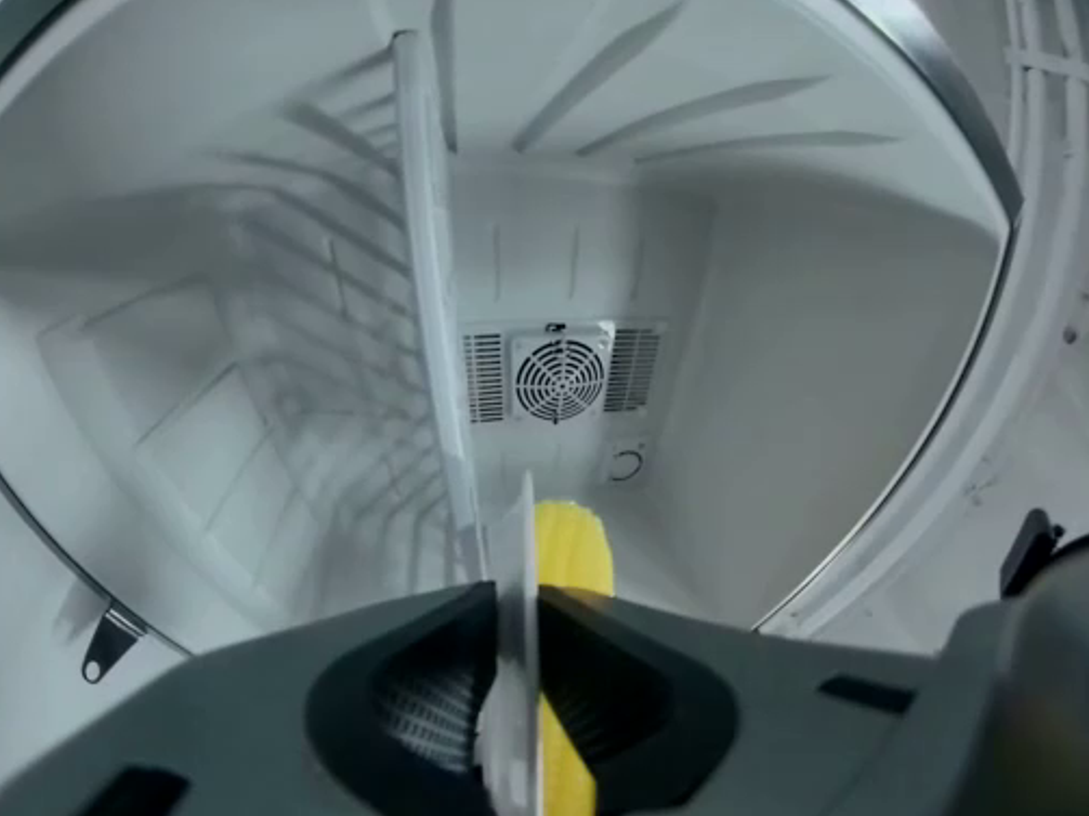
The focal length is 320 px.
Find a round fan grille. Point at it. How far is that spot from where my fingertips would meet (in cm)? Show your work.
Where the fingertips would meet: pixel (546, 576), depth ≈ 11.0 cm
Round fan grille: pixel (561, 375), depth ≈ 27.9 cm
Forward = object depth - fingertip depth = 27.9 - 11.0 = 16.9 cm
Right of the fingertips ≈ 2.4 cm
Down from the fingertips ≈ -9.8 cm
Total distance = sqrt(forward^2 + right^2 + down^2) = sqrt(16.9^2 + 2.4^2 + (-9.8)^2) = 19.7 cm
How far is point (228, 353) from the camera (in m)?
0.179
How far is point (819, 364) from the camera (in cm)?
16.5
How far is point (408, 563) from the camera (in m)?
0.321
